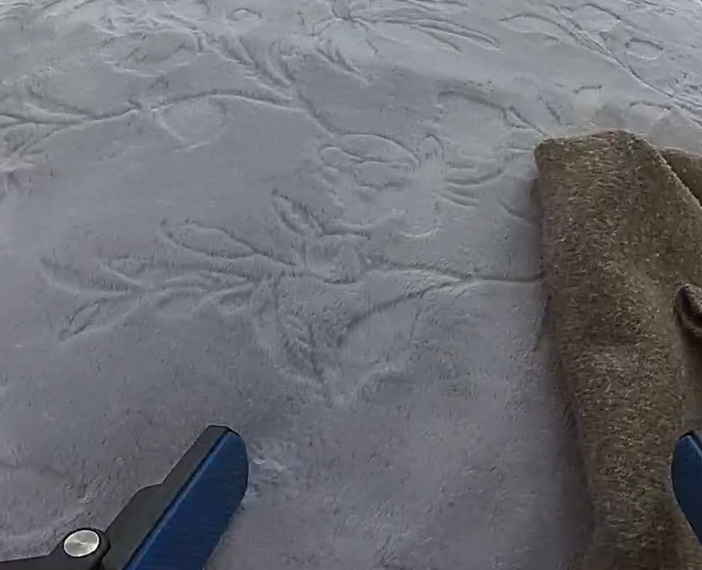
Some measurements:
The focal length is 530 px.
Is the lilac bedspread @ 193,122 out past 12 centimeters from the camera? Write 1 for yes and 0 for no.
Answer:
1
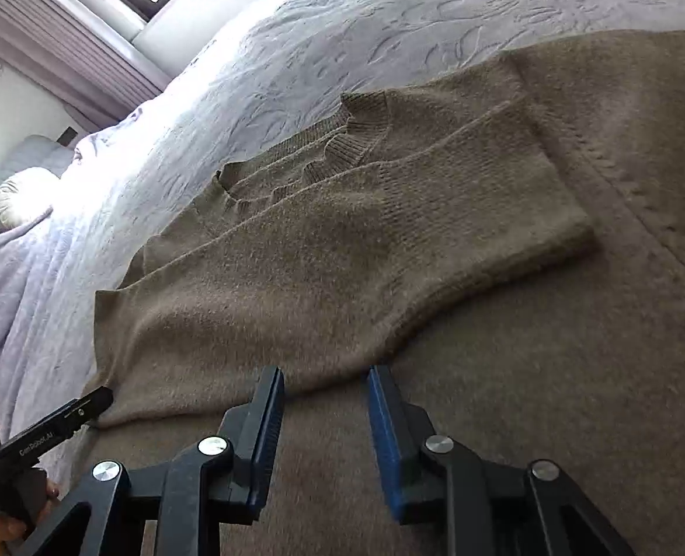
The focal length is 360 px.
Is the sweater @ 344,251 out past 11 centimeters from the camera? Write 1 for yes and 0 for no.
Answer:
1
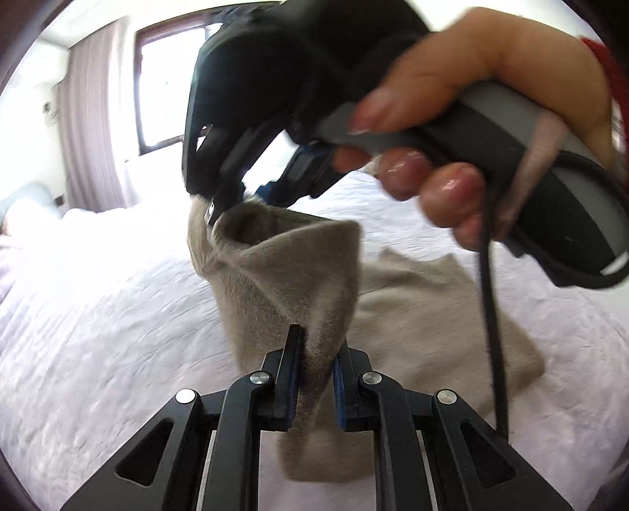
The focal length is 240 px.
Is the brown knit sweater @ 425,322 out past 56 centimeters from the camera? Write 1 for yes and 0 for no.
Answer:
0
